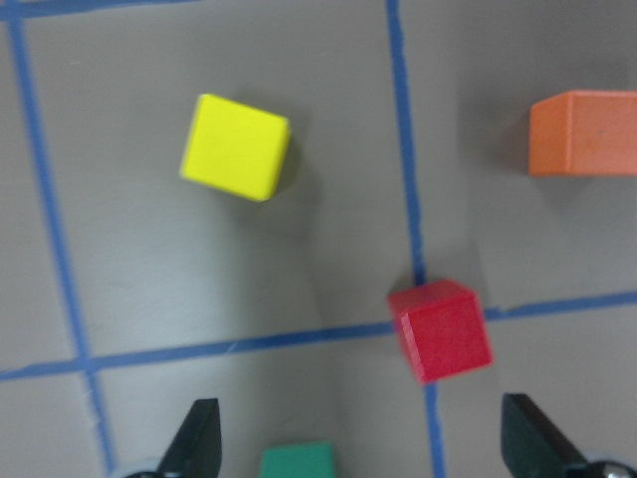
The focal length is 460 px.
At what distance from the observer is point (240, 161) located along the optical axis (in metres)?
0.261

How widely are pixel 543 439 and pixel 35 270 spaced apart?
0.320 metres

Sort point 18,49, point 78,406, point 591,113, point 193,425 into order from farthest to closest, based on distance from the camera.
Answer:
point 78,406
point 18,49
point 591,113
point 193,425

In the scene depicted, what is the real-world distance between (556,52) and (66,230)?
13.81 inches

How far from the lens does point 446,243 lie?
32.2 centimetres

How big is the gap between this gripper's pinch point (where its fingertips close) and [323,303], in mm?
164

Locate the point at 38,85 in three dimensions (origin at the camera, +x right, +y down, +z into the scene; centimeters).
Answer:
(-18.4, -10.1, 29.8)

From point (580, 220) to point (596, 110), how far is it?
87mm

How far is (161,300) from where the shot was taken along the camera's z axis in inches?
12.54

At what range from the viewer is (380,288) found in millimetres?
324

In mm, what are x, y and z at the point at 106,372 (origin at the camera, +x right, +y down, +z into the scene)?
(-151, 93, 324)

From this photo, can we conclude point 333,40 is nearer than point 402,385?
Yes

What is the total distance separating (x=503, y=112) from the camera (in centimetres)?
31.2

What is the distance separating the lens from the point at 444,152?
31.4cm

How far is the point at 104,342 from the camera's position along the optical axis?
321 millimetres

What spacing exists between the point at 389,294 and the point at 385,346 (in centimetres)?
3.8

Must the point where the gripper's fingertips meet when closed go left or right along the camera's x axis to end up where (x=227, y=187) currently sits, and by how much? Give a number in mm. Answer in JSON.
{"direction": "left", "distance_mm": 66}

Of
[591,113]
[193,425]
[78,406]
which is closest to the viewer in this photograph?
[193,425]

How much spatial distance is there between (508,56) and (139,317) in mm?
306

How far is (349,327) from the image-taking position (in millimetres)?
326

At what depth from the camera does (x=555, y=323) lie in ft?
1.087

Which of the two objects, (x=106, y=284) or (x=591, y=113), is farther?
(x=106, y=284)

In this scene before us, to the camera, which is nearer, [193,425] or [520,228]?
[193,425]

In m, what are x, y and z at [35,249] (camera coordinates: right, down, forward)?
(-0.193, 0.006, 0.311)

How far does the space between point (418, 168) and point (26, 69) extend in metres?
0.265

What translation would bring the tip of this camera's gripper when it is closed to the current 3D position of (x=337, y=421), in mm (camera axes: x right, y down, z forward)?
(0, 74, 174)

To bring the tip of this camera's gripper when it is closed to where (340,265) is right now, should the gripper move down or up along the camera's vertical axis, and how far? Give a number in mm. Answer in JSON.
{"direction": "up", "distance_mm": 40}
